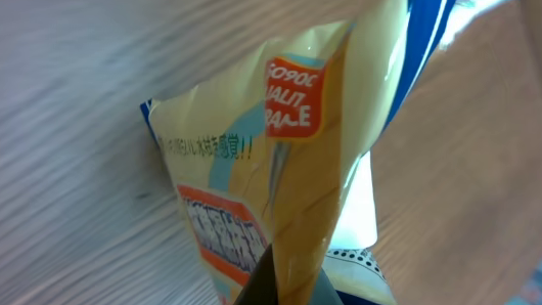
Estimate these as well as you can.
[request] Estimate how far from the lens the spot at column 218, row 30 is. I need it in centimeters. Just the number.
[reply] 28.5
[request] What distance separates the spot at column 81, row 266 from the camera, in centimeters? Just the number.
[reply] 26.9
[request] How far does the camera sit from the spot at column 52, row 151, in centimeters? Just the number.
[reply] 25.4
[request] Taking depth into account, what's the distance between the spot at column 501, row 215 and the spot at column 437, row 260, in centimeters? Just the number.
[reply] 12.8
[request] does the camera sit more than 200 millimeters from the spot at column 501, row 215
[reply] yes
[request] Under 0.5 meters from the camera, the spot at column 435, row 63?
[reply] yes
